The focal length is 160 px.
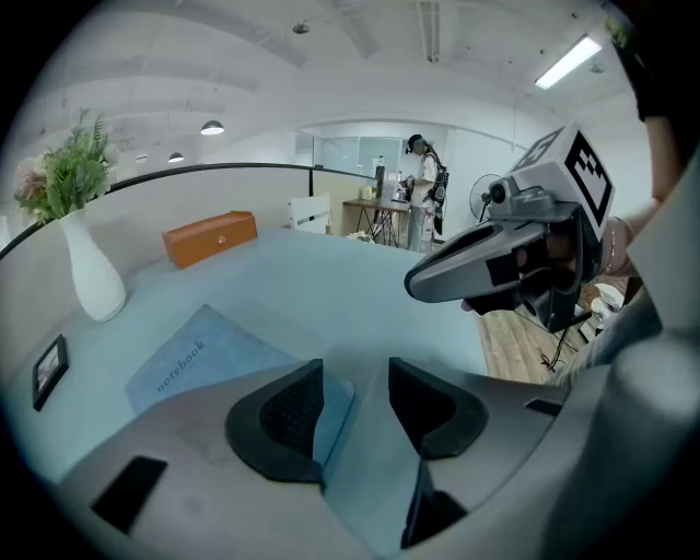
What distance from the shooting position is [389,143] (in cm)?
337.8

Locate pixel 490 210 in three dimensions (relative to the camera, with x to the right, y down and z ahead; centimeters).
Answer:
(13.2, -6.7, 12.5)

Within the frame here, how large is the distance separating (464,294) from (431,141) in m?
4.739

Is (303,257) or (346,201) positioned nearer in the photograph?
(303,257)

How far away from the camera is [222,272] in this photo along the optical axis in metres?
0.286

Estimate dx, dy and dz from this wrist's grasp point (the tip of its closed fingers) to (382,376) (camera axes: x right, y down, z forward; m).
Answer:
(0.021, 0.042, 0.039)

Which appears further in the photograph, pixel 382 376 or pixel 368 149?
pixel 368 149

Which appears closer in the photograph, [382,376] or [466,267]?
[466,267]

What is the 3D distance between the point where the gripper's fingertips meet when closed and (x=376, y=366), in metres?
0.062

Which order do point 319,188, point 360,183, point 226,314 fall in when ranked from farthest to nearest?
1. point 360,183
2. point 319,188
3. point 226,314

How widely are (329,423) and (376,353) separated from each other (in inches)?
3.41

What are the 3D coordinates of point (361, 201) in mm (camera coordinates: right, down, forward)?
(86, -801, 1588)

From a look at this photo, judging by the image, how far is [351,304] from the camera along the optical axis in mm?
240

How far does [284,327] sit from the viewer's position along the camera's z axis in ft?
0.632

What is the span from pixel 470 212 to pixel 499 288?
3600 millimetres

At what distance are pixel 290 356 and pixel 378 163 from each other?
3599mm

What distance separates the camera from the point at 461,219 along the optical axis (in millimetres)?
2791

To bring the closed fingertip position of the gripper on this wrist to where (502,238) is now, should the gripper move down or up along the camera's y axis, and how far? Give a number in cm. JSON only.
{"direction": "up", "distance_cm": 8.1}

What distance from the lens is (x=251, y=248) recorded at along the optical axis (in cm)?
39.2

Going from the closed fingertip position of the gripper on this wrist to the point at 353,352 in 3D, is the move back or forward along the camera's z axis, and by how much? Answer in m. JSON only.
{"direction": "forward", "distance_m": 0.061}

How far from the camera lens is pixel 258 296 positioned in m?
0.237

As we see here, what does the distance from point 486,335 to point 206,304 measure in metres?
1.708

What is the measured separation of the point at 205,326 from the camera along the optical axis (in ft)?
0.523

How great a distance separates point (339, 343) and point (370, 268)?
0.628 ft

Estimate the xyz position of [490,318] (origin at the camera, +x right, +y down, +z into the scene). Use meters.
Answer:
(1.347, 0.378, 1.328)

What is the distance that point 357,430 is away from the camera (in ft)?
0.345

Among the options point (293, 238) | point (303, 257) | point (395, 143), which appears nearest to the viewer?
point (303, 257)
